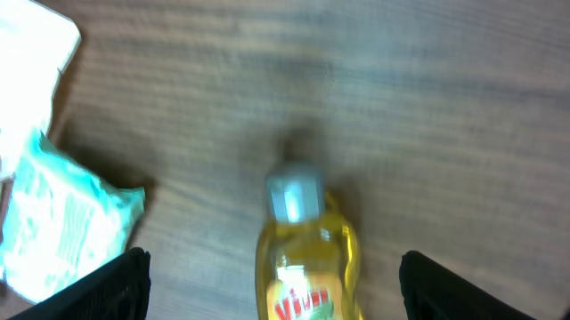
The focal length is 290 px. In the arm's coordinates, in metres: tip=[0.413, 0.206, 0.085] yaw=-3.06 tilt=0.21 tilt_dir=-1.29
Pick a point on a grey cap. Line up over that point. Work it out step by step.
Grey cap: at (296, 195)
Spot straight below the gripper: (287, 205)
Offset right in the image ≈ 0.004 m
Offset up in the image ≈ 0.006 m
Image right, in the arm's axes = (cos(yaw), sin(yaw)) = (cos(-3.06), sin(-3.06)) = (-0.997, -0.082)
Image up, in the arm's axes = (-sin(yaw), cos(yaw)) = (0.082, -0.997)
Move = offset right · image right + offset up · image up = 0.004 · (-0.997, -0.082) + 0.006 · (0.082, -0.997) = (-0.003, -0.006) m
Goal = tip + move = (0.413, 0.206) + (-0.003, -0.006) = (0.410, 0.200) m
Distance to move = √((-0.003)² + (-0.006)²) = 0.007 m
Lined up before moving (within 0.02 m)? 0.007 < 0.02, so yes
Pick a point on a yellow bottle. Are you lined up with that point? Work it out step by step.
Yellow bottle: at (307, 259)
Spot straight below the gripper: (287, 205)
Offset right in the image ≈ 0.011 m
Offset up in the image ≈ -0.026 m
Image right, in the arm's axes = (cos(yaw), sin(yaw)) = (cos(-3.06), sin(-3.06)) = (-0.997, -0.082)
Image up, in the arm's axes = (-sin(yaw), cos(yaw)) = (0.082, -0.997)
Move = offset right · image right + offset up · image up = 0.011 · (-0.997, -0.082) + (-0.026) · (0.082, -0.997) = (-0.013, 0.025) m
Goal = tip + move = (0.413, 0.206) + (-0.013, 0.025) = (0.400, 0.231) m
Distance to move = √((-0.013)² + 0.025²) = 0.028 m
Lined up (within 0.02 m)? 0.028 ≥ 0.02, so no
